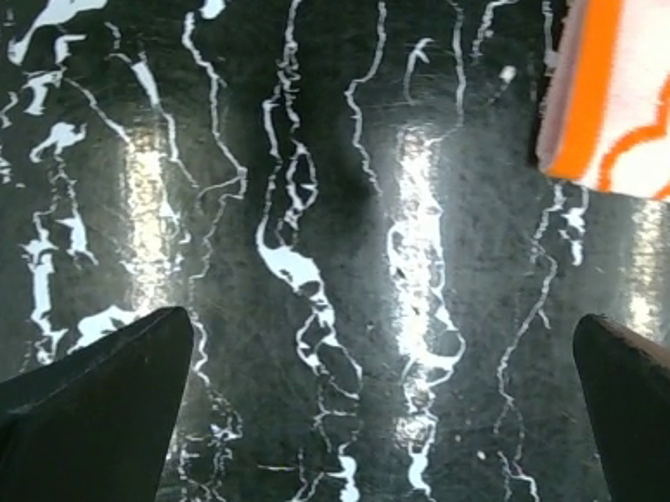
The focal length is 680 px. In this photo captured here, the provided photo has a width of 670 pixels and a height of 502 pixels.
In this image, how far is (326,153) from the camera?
27.9 centimetres

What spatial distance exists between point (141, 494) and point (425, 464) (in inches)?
8.38

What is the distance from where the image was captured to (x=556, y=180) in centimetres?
28.9

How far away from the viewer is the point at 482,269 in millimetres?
296

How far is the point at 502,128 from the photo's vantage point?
282 mm

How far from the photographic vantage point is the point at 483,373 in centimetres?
30.7

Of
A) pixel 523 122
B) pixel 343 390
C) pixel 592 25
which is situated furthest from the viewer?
pixel 343 390

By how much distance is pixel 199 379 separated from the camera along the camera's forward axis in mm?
297

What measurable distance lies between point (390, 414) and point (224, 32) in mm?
179

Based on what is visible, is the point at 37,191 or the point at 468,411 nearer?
the point at 37,191

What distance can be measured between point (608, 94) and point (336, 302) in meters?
0.142

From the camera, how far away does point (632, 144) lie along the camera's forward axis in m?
0.269

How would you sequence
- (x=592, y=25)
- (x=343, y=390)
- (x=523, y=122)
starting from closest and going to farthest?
(x=592, y=25)
(x=523, y=122)
(x=343, y=390)

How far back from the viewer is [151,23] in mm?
263

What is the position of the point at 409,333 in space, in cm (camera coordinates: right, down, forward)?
(3.4, 3.7, 30.0)

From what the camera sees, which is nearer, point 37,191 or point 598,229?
point 37,191

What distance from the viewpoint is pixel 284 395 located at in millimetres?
302

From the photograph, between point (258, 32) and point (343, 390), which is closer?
point (258, 32)

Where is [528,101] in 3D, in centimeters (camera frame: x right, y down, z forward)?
(8.3, -6.4, 28.1)

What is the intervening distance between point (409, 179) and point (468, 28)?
2.61 inches

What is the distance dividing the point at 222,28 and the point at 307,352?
0.138m

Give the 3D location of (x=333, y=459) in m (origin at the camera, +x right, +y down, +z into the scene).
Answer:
(0.000, 0.095, 0.311)

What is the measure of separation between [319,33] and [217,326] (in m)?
0.128
